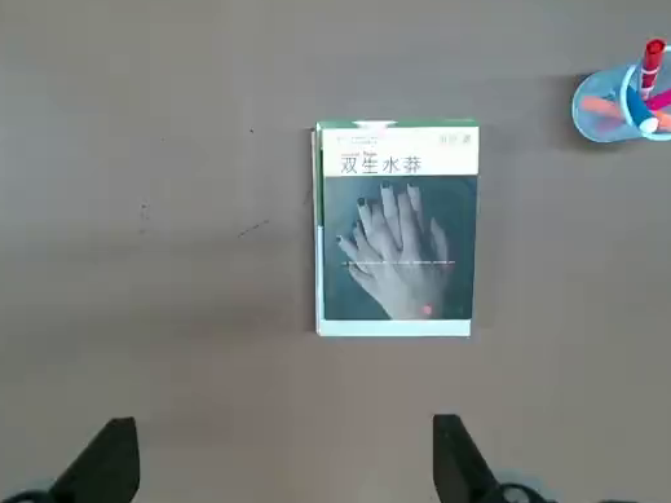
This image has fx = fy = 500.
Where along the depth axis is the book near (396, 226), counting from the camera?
The camera is 549 mm from the book near (396, 226).
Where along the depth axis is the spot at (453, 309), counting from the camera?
The camera is 567 mm from the spot at (453, 309).
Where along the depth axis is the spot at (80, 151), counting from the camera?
The camera is 568 mm from the spot at (80, 151).
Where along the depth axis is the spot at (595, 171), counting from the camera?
The camera is 601 mm from the spot at (595, 171).
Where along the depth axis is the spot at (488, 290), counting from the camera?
The camera is 616 mm from the spot at (488, 290).
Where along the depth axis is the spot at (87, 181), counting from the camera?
The camera is 573 mm from the spot at (87, 181).
